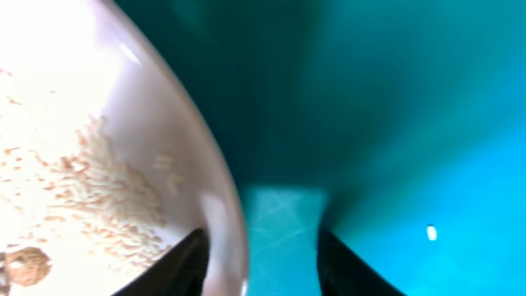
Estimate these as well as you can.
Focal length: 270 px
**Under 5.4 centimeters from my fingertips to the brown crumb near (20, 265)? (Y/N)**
N

